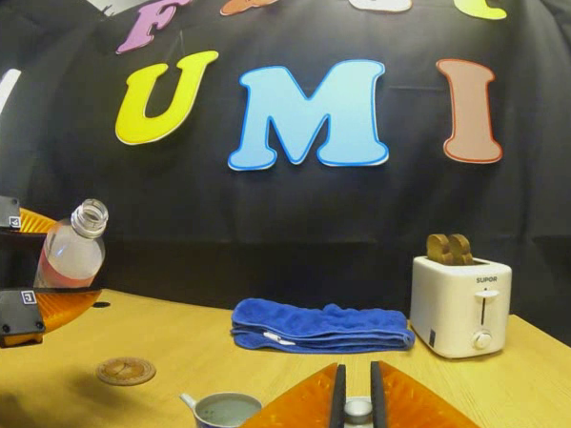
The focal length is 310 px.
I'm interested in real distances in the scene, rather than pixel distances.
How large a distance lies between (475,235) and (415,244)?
14.8 centimetres

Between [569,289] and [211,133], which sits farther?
[211,133]

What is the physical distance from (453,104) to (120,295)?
110.3cm

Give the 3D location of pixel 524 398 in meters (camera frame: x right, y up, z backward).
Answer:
(0.264, -0.246, -0.206)

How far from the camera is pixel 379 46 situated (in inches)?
27.08

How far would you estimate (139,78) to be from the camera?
2.720ft

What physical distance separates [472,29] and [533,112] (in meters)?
0.362

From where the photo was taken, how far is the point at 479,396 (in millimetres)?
245

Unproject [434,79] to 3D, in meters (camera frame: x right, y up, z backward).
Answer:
(0.353, 0.402, -0.639)

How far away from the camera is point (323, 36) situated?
2.407 ft

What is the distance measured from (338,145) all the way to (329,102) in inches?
5.23

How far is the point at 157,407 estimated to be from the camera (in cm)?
26.3

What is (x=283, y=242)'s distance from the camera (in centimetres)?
68.2

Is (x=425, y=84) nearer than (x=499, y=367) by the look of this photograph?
No

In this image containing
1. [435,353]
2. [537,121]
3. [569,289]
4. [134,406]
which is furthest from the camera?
[537,121]

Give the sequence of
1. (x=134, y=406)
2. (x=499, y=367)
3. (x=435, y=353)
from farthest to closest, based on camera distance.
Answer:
1. (x=435, y=353)
2. (x=499, y=367)
3. (x=134, y=406)

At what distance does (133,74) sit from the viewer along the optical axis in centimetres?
84.3

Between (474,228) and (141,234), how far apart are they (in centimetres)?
84.7

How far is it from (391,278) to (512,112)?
0.591 m

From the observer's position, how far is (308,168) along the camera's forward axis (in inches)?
26.86

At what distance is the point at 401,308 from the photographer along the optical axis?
0.609 m

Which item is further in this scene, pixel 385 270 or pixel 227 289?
pixel 227 289

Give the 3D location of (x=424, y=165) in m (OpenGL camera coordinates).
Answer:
(0.306, 0.130, -0.623)
